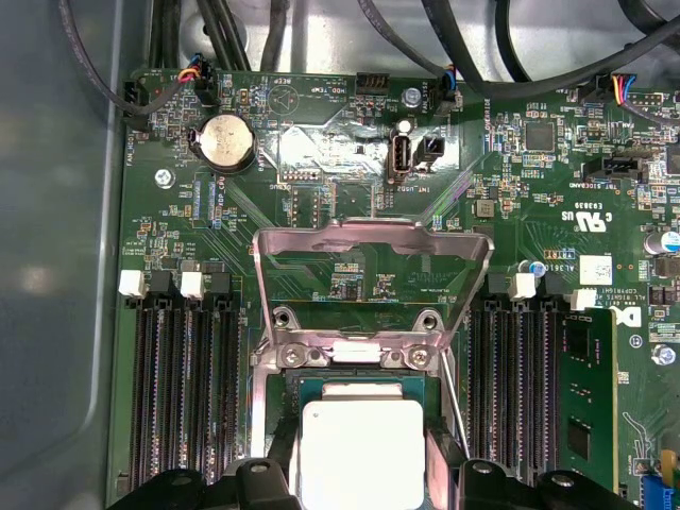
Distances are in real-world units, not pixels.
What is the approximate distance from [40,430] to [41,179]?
0.238 ft

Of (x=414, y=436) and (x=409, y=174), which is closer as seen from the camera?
(x=414, y=436)

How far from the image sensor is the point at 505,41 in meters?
0.176

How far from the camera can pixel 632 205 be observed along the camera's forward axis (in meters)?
0.167

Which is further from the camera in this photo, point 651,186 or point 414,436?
point 651,186

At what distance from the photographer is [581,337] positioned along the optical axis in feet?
0.475

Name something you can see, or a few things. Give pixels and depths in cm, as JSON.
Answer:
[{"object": "motherboard", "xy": [182, 227], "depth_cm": 16.0}, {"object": "cpu", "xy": [361, 452], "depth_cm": 14.2}, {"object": "coin battery", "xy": [228, 141], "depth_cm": 15.8}, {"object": "hinged load plate", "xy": [372, 250], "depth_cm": 16.2}]

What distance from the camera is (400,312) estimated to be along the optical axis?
0.161m

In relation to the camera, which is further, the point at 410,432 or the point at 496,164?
the point at 496,164

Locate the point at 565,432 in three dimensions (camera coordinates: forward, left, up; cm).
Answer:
(15.1, -8.2, -6.3)

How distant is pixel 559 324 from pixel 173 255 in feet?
0.481

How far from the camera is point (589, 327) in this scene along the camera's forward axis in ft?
0.464

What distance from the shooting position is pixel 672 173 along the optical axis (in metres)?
0.168

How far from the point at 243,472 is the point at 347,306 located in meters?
0.074

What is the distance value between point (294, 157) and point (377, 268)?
53mm

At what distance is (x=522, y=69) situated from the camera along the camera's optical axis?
0.568 feet

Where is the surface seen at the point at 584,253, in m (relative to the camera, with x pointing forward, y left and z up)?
(0.165, -0.098, 0.002)

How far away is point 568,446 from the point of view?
148 millimetres
